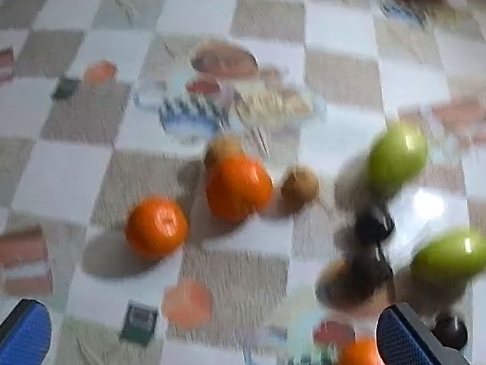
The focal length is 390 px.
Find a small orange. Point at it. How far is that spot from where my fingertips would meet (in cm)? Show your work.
Where the fingertips would meet: at (209, 290), depth ~ 13.1 cm
Small orange: at (155, 229), depth ~ 22.3 cm
Forward = object depth - fingertip depth = 22.3 - 13.1 = 9.2 cm
Right of the fingertips ~ -3.1 cm
Down from the fingertips ~ -1.1 cm
Distance = sqrt(forward**2 + right**2 + down**2) = sqrt(9.2**2 + (-3.1)**2 + (-1.1)**2) = 9.8 cm
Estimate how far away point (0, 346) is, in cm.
8.0
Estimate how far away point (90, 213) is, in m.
0.262
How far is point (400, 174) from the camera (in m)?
0.232
